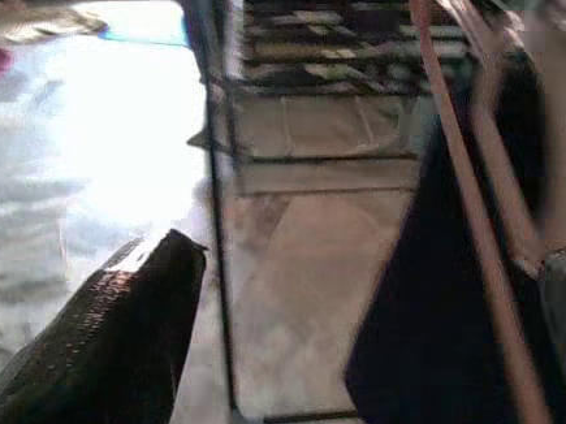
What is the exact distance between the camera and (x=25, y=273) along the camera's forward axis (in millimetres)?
1155

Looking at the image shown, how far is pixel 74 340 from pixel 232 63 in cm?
71.9

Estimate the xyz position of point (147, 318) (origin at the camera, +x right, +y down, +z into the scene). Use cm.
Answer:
(-1.9, 1.5, 7.4)

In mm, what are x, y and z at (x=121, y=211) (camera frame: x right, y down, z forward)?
(-393, -1, 1320)

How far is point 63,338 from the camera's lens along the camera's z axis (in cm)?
6.7

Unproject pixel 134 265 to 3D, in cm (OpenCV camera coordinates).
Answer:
(-2.2, 0.8, 8.2)

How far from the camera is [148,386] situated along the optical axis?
0.074 m

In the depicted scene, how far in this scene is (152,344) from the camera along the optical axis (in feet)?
0.247

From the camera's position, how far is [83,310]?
72mm

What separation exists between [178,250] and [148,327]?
0.022 m

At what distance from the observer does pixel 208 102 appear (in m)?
0.677

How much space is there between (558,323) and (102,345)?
0.076 meters

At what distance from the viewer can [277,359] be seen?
976 mm

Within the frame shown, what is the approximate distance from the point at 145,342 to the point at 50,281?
116.8 cm

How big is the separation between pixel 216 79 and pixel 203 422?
0.562 m

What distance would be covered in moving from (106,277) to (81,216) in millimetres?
1305

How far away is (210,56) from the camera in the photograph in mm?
690

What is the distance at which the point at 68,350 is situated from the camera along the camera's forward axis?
0.213 ft
